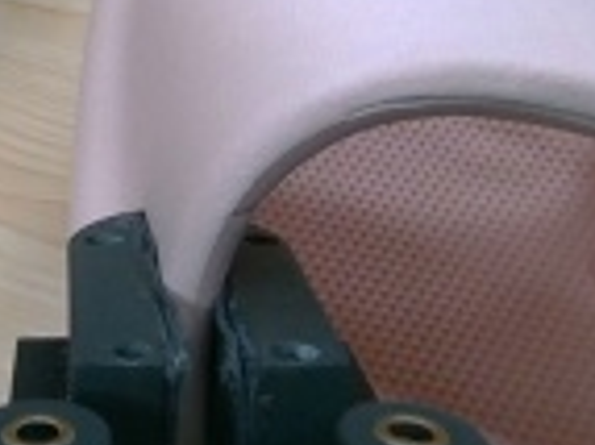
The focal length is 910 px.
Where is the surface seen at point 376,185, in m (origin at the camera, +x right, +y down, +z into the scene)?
(0.012, -0.006, 0.158)

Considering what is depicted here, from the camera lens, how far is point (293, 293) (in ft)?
0.291

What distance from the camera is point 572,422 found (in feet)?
0.445

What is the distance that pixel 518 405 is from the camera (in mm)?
137

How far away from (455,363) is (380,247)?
0.022 m

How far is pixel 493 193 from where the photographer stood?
6.12 inches

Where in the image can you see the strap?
(468, 14)

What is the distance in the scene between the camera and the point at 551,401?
13.7cm

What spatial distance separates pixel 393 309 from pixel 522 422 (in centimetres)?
2.4

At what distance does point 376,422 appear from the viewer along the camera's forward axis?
7.6 cm

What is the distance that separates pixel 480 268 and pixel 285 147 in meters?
0.070

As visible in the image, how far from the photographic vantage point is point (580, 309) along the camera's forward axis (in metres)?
0.144

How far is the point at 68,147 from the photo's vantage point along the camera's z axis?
212mm

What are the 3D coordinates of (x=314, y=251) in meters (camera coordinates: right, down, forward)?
(0.002, 0.005, 0.151)
